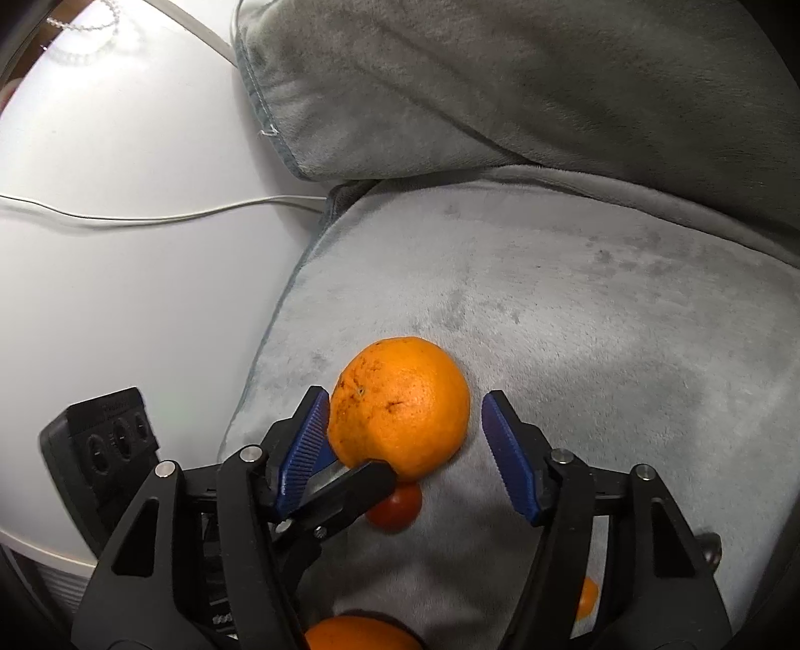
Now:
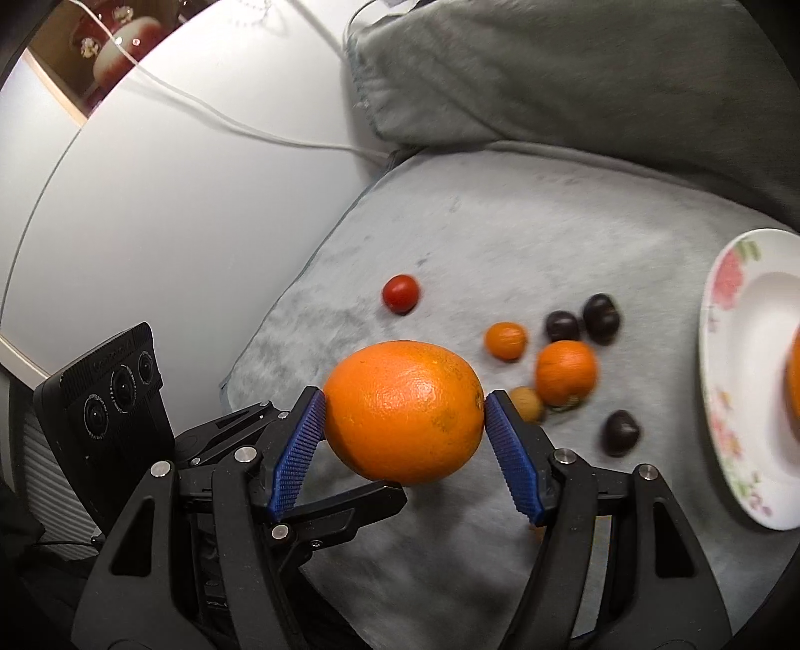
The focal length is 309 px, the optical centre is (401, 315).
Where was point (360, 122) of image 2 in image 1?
[273, 157]
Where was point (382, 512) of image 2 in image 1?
on the gripper
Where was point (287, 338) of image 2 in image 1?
hidden
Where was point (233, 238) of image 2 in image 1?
[145, 378]
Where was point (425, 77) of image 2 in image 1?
[364, 66]
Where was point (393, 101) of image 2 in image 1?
[316, 117]
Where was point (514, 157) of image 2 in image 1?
[538, 194]
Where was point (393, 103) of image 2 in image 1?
[316, 120]
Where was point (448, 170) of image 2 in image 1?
[425, 222]
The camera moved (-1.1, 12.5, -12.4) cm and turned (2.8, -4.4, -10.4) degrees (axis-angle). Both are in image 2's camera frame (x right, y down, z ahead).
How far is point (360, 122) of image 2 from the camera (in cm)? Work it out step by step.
In image 1: (273, 157)
Lens distortion: too large to triangulate
Estimated depth ~ 38.9 cm
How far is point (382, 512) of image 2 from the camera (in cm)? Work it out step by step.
In image 1: it moves with the camera, so can't triangulate
Estimated depth ~ 9.9 cm
